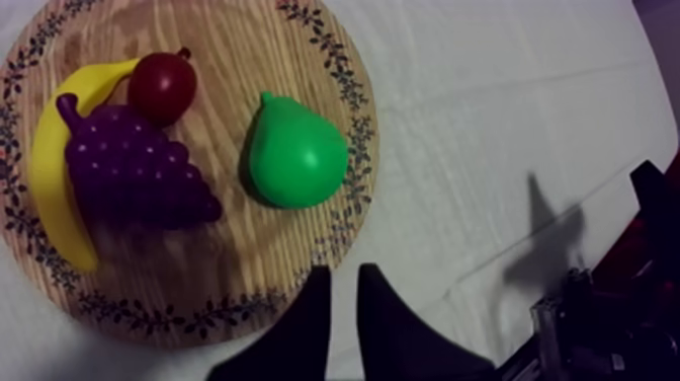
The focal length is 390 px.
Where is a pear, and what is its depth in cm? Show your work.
Pixel: (296, 153)
Edge pixels: (279, 209), (310, 109)
Span in the image = sqrt((310 - 279)^2 + (209 - 109)^2) = 105 px
True span: about 7.2 cm
Distance from the camera = focal length * true span / span in the image = 390 * 7.2 / 105 = 26.7 cm
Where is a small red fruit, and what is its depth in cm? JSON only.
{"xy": [162, 85], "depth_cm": 23.0}
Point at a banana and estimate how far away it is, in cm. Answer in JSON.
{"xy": [47, 172], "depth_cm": 20.4}
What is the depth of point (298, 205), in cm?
26.3
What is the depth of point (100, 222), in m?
0.25
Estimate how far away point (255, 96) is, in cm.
30.3
